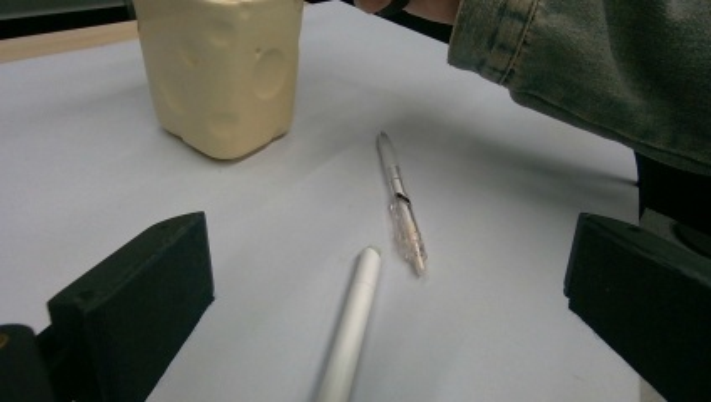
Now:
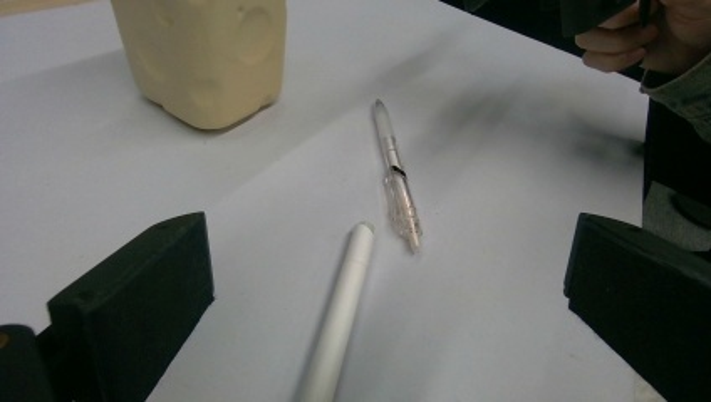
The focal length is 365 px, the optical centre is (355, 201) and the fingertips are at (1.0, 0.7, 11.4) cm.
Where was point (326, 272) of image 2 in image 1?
[335, 293]
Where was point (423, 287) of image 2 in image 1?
[429, 308]
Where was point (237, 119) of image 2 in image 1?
[250, 150]
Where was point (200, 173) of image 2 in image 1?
[214, 199]
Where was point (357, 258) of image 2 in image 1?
[365, 279]
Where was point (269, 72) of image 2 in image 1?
[281, 107]
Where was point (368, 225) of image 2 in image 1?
[375, 249]
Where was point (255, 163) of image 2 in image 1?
[267, 190]
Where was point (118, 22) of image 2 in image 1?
[146, 61]
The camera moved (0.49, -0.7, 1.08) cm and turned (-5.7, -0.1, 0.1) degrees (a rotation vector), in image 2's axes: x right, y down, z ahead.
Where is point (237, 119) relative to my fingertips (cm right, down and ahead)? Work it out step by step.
Same point in image 1: (250, 150)
Lens distortion: small
With the camera's turn undone = (250, 150) rotated by (5.7, 0.1, -0.1) degrees = (249, 113)
Disparity in x = 249 - 237 = 12 px
Pixels from centre = 249 - 355 = -106 px
Depth = (focal length · move right - pixels from centre · move ahead) / disparity = (365 · 0.49 - (-106) · 1.08) / 12 = (178.85 - (-114.48)) / 12 = 293.33 / 12 = 24.4 cm
Right of the camera = (x - centre x) · depth / focal length = (237 - 355) · 24.4 / 365 = -7.9 cm
Down from the camera = (y - centre y) · depth / focal length = (119 - 201) · 24.4 / 365 = -5.5 cm
From the fingertips = (right, down, depth) - fingertips = (-7.9, -5.5, 24.4) - (1.0, 0.7, 11.4) = (-8.9, -6.2, 13.0) cm
Between the fingers? no
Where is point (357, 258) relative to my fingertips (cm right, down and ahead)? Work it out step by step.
Same point in image 1: (365, 279)
Lens distortion: small
With the camera's turn undone = (365, 279) rotated by (5.7, 0.1, -0.1) degrees = (366, 242)
Disparity in y = 242 - 258 = -16 px
Pixels from centre = 242 - 201 = 41 px
Depth = (focal length · move down - pixels from centre · move ahead) / disparity = (365 · (-0.7) - 41 · 1.08) / (-16) = (-255.5 - 44.28) / (-16) = -299.78 / (-16) = 18.7 cm
Right of the camera = (x - centre x) · depth / focal length = (357 - 355) · 18.7 / 365 = 0.1 cm
Down from the camera = (y - centre y) · depth / focal length = (258 - 201) · 18.7 / 365 = 2.9 cm
From the fingertips = (right, down, depth) - fingertips = (0.1, 2.9, 18.7) - (1.0, 0.7, 11.4) = (-0.9, 2.2, 7.3) cm
Between the fingers? no
